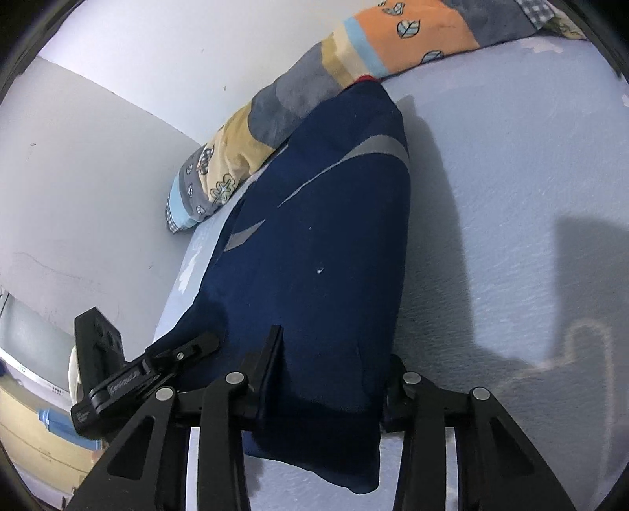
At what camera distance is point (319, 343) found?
11.7 cm

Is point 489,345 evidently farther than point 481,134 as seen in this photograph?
No

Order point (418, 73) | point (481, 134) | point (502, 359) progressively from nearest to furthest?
point (502, 359)
point (481, 134)
point (418, 73)

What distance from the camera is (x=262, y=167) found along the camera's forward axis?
545 millimetres

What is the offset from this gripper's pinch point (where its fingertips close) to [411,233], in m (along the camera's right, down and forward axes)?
(0.067, -0.062, 0.036)

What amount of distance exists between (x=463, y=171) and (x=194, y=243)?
852 millimetres

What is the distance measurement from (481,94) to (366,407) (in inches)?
11.82

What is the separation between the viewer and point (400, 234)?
127mm

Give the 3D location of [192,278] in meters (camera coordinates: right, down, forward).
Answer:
(-0.332, 0.023, 0.581)

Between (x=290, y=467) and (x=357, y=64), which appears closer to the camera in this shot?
(x=290, y=467)

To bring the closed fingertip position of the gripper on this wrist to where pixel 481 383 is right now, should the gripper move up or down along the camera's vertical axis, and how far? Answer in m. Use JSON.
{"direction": "down", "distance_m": 0.020}

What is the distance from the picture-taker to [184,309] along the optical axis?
1.696 ft

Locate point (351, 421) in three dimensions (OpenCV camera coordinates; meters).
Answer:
(0.014, 0.065, 0.088)

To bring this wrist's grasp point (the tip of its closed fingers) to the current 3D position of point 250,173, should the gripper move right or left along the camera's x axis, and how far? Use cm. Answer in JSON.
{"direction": "left", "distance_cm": 17.4}

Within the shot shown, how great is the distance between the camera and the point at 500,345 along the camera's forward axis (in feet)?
0.303

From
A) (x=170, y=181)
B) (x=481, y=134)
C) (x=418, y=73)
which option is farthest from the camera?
(x=170, y=181)

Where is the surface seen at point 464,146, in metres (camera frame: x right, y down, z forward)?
(0.125, -0.105, 0.160)

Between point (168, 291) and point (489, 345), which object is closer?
point (489, 345)

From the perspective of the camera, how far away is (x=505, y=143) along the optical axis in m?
0.129

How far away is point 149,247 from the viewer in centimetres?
77.3

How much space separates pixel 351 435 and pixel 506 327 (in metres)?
0.093

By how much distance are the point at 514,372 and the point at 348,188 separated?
145 mm

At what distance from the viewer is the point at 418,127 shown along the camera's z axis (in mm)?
212

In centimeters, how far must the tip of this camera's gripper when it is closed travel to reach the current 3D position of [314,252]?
4.9

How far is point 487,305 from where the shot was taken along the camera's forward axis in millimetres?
107

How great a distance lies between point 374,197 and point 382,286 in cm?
5.8

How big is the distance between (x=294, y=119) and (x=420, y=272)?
411 millimetres
